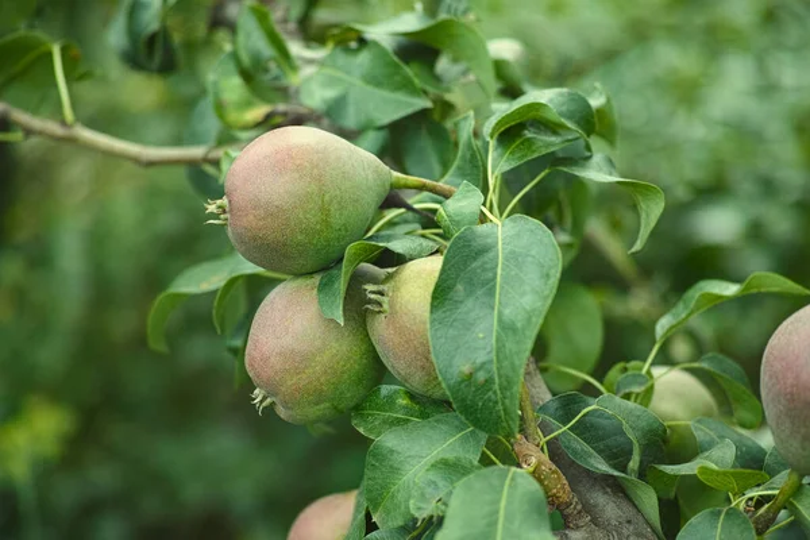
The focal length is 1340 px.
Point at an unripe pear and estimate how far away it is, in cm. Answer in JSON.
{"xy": [301, 199], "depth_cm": 50.3}
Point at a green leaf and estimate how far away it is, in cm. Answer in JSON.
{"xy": [492, 316], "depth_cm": 46.0}
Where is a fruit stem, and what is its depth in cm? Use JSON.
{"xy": [421, 185], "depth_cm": 54.3}
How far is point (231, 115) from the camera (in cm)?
71.4
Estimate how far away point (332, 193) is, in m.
0.51
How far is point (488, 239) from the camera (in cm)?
48.2
